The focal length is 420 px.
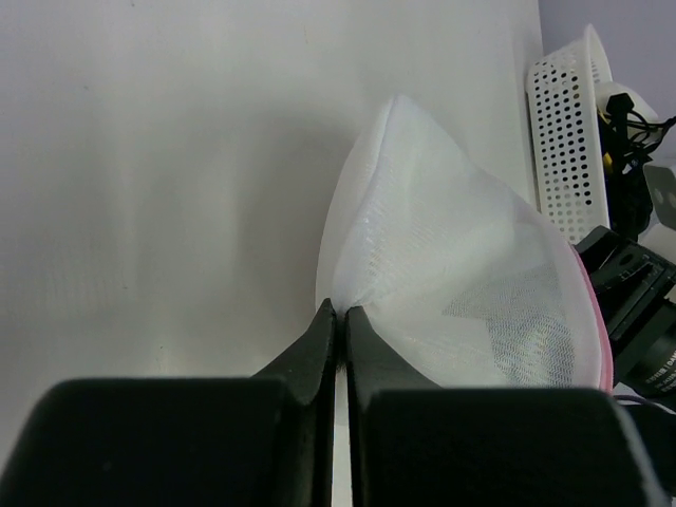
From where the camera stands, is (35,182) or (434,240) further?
(434,240)

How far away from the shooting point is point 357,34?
0.294 meters

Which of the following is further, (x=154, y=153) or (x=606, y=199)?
(x=606, y=199)

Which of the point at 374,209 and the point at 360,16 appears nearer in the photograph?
the point at 374,209

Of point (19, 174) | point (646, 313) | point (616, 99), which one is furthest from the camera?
point (616, 99)

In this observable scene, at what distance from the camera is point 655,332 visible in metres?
0.221

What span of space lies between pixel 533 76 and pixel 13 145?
61.7 centimetres

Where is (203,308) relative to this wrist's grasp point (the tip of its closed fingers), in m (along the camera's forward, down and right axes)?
(0.038, 0.006, -0.062)

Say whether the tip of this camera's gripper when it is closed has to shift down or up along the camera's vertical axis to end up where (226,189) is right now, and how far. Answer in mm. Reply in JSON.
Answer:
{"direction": "up", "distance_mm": 51}

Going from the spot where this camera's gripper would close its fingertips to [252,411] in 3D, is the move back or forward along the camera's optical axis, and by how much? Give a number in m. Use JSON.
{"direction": "back", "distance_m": 0.115}

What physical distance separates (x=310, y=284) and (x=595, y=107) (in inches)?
18.76

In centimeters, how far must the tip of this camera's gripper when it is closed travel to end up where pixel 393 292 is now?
3.2

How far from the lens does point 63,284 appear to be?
14.6cm

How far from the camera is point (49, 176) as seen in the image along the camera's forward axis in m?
0.145

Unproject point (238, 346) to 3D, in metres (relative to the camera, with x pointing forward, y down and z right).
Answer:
(0.199, 0.044, -0.051)

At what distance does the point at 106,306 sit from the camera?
0.512 feet

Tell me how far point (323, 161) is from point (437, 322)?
0.419 feet

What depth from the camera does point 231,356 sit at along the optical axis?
0.196 m

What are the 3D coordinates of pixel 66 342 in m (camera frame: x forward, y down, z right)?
(0.145, 0.031, -0.099)

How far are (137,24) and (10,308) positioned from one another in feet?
0.407

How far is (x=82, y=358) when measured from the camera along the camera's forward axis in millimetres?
149

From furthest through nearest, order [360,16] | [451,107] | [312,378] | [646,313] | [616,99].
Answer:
[616,99] > [451,107] > [360,16] > [646,313] > [312,378]

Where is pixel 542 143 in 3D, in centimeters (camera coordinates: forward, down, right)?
(57.0, -15.6, 27.5)

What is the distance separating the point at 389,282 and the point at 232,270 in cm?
7.8

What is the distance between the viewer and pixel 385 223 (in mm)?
181

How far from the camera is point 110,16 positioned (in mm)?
166
